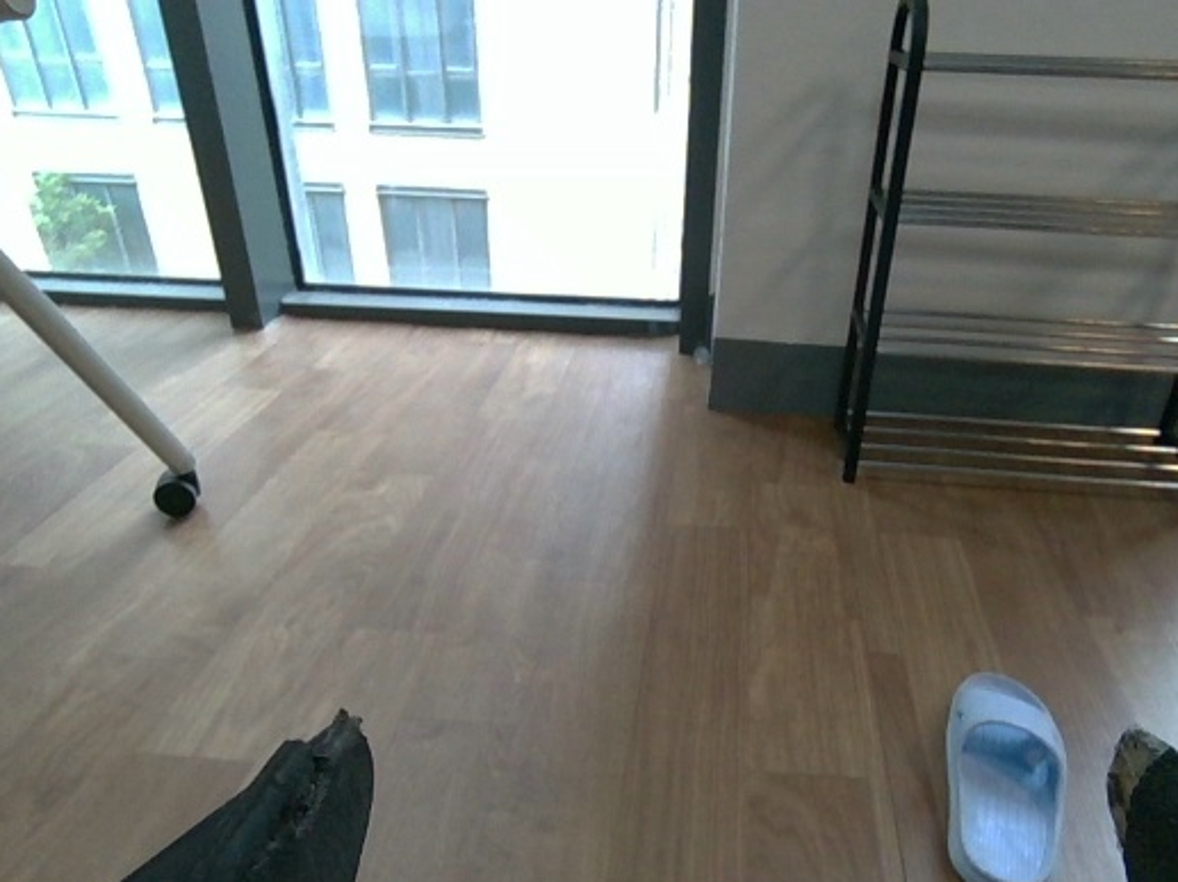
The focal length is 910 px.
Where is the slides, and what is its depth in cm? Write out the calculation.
Location: (1003, 782)
Opposite edges: (949, 789), (1065, 789)
Size in pixels = 1065 - 949 = 116 px
Actual size: about 9.1 cm
Depth = focal length * actual size / size in pixels = 910 * 9.1 / 116 = 71.4 cm
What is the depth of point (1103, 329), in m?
1.350
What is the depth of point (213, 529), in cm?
112.0
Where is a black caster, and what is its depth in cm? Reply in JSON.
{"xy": [174, 491], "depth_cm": 115.0}
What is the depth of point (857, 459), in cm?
128.2
